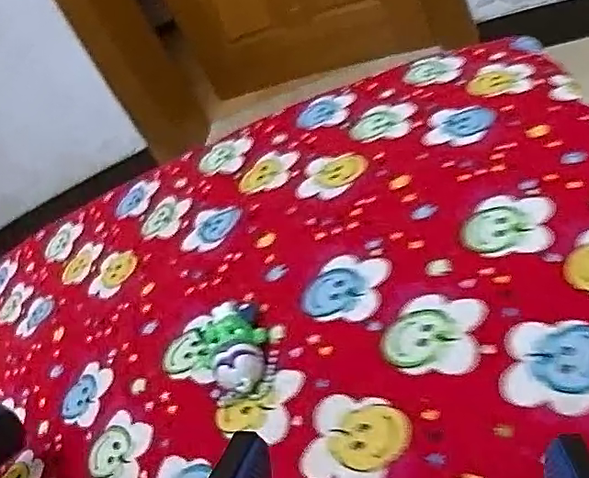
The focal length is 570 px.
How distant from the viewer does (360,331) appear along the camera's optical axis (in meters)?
0.216

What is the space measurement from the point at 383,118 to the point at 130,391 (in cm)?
20.4

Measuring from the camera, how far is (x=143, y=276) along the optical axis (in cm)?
31.8

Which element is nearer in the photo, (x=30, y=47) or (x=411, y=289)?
(x=411, y=289)

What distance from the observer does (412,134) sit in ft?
0.989

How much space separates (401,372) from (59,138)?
1667 mm

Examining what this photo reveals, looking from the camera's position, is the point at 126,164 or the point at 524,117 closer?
the point at 524,117

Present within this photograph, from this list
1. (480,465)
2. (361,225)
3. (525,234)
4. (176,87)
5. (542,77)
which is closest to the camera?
(480,465)

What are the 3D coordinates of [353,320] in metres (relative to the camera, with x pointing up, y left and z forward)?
(-0.032, -0.023, 0.222)

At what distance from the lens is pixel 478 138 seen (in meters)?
0.274

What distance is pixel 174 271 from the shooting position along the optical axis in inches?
12.09

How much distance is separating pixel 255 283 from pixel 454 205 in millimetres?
98

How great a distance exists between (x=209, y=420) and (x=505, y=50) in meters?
0.279

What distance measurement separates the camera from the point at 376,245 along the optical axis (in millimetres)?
249

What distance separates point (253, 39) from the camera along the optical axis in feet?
5.751

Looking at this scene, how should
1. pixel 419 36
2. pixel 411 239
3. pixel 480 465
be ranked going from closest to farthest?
pixel 480 465, pixel 411 239, pixel 419 36

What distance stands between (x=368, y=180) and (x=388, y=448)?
0.493ft

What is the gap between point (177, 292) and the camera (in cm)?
29.2

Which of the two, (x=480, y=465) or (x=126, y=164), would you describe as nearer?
(x=480, y=465)

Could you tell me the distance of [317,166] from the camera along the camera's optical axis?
1.042 feet

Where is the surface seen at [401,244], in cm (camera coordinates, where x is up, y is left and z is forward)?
(-0.2, -4.6, 24.2)

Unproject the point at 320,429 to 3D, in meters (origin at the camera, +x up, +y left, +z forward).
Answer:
(-0.067, -0.008, 0.192)

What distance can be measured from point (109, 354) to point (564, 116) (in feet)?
0.863
